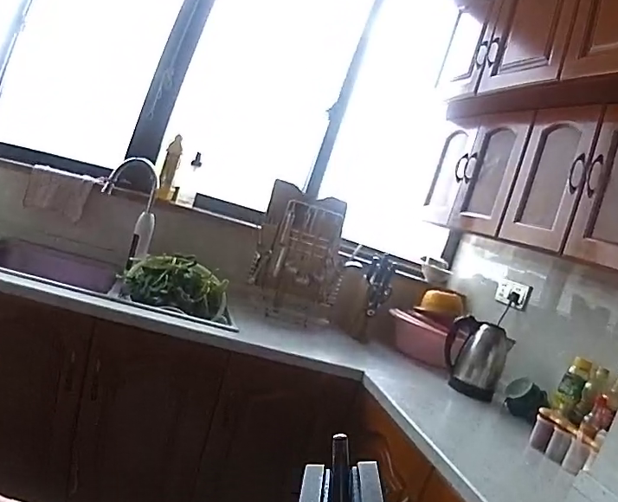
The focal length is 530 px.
From where this photo was taken, how far away is pixel (591,353)?
Answer:
That's 134 centimeters.
Range to pixel (453,424)?
Answer:
Its depth is about 117 centimeters.
Check if pixel (336,61) is closer to camera than pixel (73,443). True or false?
Answer:
false
What's the length of the vector from pixel (336,61) to pixel (453,424)?
Answer:
About 151 centimeters, straight-line.
